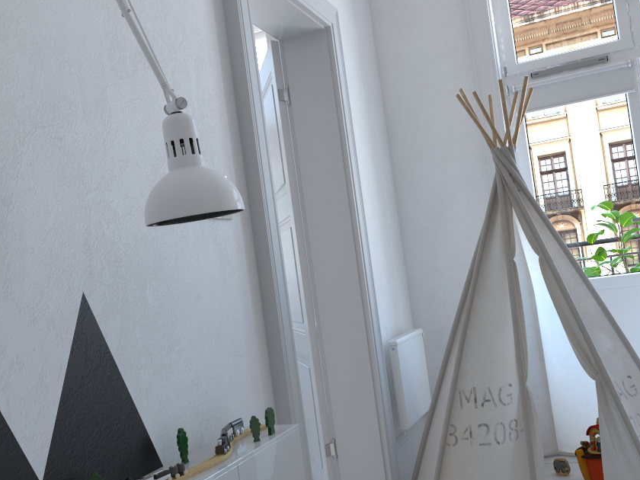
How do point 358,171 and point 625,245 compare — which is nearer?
point 358,171

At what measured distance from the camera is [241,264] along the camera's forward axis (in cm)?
200

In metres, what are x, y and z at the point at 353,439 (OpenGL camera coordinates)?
(0.14, -0.85, -2.85)

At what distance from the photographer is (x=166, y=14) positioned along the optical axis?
183cm

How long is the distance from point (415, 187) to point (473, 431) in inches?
57.8

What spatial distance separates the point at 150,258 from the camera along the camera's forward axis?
1603 millimetres

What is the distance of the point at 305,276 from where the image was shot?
293cm

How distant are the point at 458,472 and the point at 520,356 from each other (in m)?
0.50

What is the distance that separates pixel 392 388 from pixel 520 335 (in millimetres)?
837

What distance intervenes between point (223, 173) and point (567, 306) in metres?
1.38

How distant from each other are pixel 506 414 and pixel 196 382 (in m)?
1.29

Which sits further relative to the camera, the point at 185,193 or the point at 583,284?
the point at 583,284

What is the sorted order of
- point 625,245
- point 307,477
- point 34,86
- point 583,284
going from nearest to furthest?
point 34,86 < point 307,477 < point 583,284 < point 625,245

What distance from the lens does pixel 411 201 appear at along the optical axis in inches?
142

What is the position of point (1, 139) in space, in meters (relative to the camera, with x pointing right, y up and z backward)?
(-0.58, 0.18, -1.25)

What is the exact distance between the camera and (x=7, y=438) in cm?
116

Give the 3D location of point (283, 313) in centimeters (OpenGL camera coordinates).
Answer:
(-11, -23, -209)

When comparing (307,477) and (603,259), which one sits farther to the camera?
(603,259)

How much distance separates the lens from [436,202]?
3.55 meters

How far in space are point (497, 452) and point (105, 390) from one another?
1577 mm

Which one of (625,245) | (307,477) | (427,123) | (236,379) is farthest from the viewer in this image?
(427,123)

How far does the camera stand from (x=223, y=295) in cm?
188

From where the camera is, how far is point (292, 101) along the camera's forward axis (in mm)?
2966
